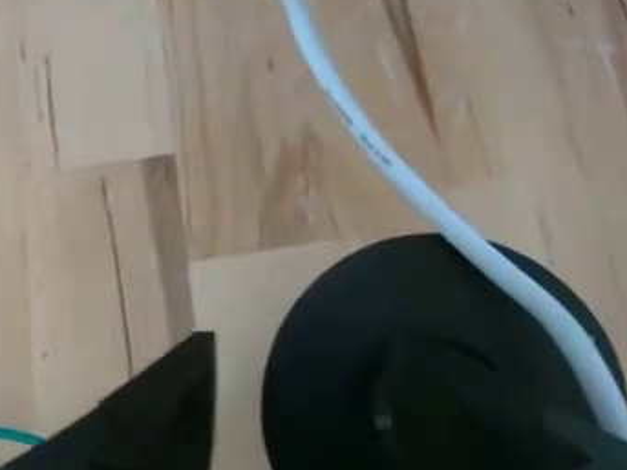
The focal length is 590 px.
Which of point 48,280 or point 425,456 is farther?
point 48,280

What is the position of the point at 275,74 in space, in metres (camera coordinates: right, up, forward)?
(-0.011, 0.045, 0.166)

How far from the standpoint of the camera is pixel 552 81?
0.165 metres

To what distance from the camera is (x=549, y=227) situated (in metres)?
0.155

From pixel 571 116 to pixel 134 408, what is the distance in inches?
5.45

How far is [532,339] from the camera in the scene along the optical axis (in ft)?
0.378

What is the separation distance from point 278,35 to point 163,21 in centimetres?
3.4

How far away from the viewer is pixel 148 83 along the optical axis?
0.165m

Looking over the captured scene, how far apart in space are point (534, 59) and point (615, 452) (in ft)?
0.415

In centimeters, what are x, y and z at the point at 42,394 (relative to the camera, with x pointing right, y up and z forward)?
(-7.0, -4.1, 14.5)

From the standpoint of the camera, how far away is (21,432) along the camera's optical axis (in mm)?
142

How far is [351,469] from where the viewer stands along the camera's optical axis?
107 millimetres

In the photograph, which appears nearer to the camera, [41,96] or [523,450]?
[523,450]

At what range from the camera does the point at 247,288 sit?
0.496 ft

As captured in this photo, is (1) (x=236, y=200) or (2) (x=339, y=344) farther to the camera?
(1) (x=236, y=200)

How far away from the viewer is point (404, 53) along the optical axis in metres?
0.167

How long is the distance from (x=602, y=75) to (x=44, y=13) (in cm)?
15.8
